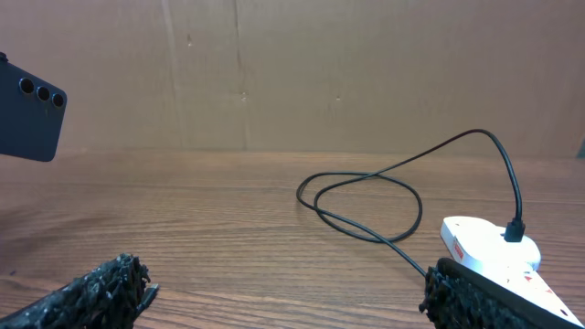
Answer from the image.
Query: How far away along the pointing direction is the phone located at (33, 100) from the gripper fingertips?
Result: I'd say 0.191m.
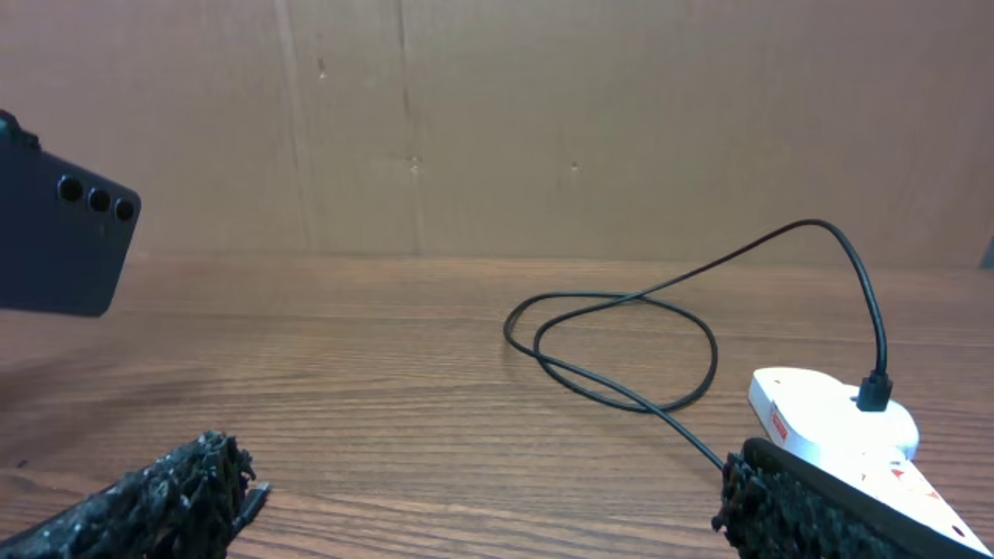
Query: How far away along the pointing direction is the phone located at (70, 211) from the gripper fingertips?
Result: I'd say 0.166m.
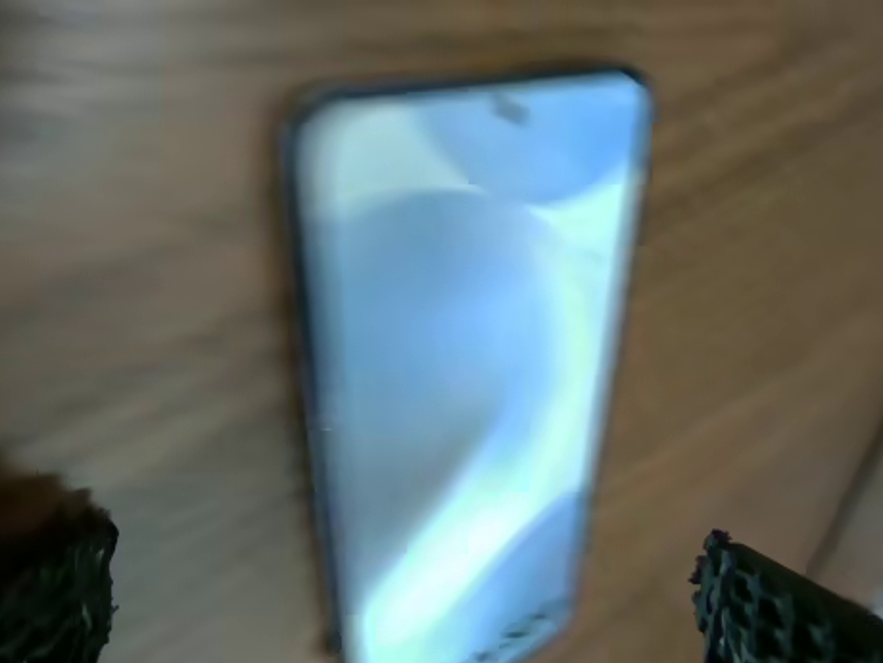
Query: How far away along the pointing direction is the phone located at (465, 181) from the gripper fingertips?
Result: I'd say 0.030m.
